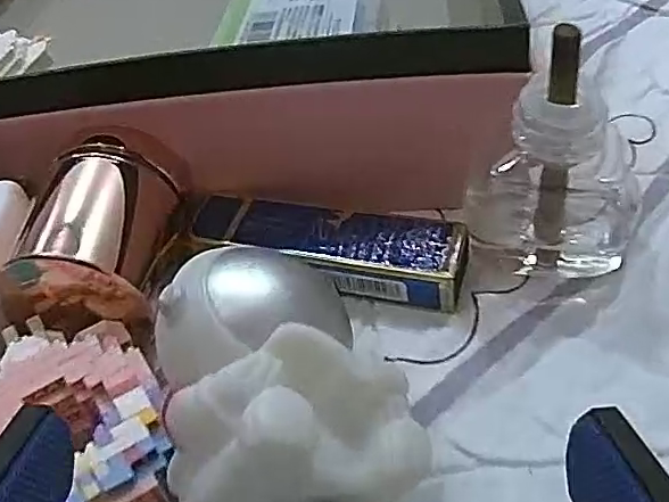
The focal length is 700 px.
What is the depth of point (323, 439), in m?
0.12
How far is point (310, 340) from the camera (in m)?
0.13
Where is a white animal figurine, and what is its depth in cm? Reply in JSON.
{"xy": [289, 451], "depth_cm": 11.8}
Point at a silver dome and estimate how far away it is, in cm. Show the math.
Pixel: (250, 309)
Endpoints: (155, 328), (333, 285)
Size in the image = √((333 − 155)² + (328 − 285)²) = 183 px
Physical size ≈ 4.1 cm
Depth = focal length × physical size ÷ size in the image = 700 × 4.1 ÷ 183 = 15.7 cm
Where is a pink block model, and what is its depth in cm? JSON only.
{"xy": [89, 429], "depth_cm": 15.3}
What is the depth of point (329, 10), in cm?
23.3
